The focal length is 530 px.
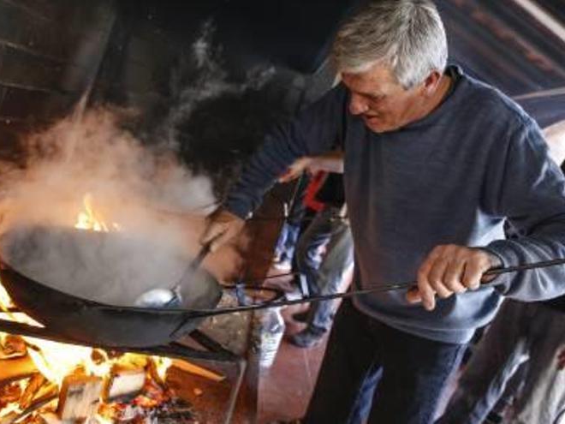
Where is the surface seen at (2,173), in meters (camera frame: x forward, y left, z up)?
(3.21, 1.68, 0.23)

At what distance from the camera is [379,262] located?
2.17 metres

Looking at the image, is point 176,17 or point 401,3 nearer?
point 401,3

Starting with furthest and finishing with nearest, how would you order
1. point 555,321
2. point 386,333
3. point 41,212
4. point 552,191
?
point 555,321, point 41,212, point 386,333, point 552,191

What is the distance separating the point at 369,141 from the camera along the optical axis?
2.23m

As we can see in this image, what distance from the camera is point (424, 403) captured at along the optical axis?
2131mm

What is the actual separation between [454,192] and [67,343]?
1479 millimetres

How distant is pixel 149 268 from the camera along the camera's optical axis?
8.53 feet

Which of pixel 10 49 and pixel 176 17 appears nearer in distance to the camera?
pixel 10 49

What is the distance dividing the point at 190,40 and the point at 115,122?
0.83m

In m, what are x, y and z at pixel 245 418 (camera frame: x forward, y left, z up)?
(2.80, 0.20, -1.08)

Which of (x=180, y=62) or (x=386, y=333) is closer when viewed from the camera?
(x=386, y=333)

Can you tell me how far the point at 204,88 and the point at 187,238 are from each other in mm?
1297

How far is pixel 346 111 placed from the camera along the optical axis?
2.36 metres

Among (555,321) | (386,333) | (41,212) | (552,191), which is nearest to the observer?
(552,191)

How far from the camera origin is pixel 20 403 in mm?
2393

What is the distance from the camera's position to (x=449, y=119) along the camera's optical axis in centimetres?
196

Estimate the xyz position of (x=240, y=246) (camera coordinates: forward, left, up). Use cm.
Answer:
(472, 37, -30)

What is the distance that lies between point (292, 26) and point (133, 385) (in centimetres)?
259

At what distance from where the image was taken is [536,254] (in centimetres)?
149

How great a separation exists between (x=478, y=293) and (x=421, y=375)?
39 cm

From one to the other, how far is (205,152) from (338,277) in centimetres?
170

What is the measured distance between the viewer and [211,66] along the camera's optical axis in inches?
157
